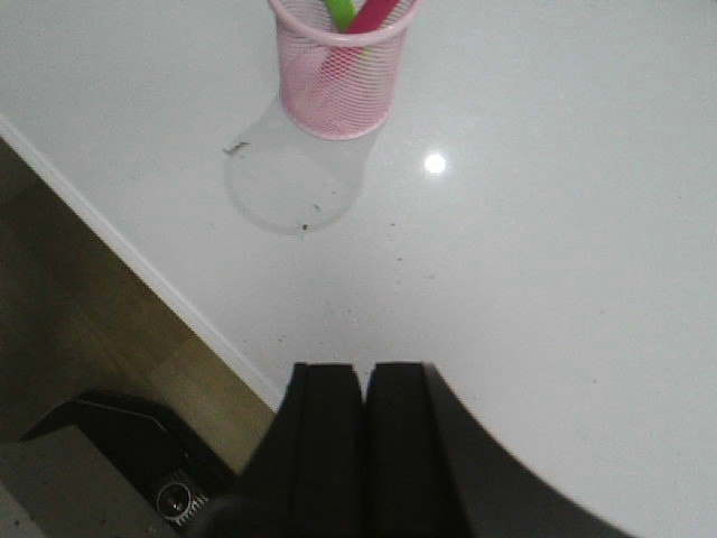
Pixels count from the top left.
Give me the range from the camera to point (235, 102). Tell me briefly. Roughly 386 millimeters from the viewpoint.
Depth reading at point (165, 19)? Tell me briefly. About 408 millimeters.
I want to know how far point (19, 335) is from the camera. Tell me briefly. It's 1097 millimeters away.
